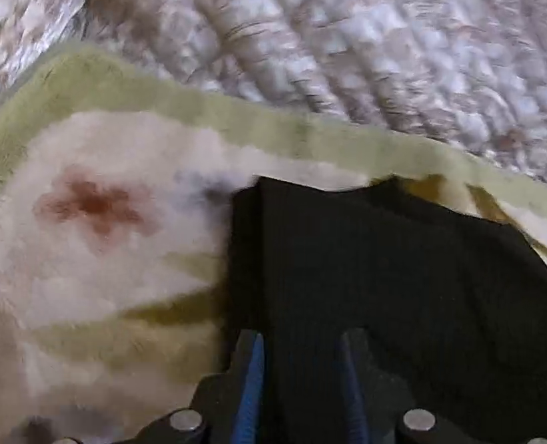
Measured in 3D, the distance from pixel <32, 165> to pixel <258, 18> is 23cm.
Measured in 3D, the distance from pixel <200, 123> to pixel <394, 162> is 16cm.
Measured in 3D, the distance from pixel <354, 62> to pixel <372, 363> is 33cm.
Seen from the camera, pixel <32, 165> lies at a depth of 22cm.
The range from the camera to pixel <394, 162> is 34cm.
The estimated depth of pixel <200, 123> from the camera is 31cm.
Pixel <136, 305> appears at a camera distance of 18cm.
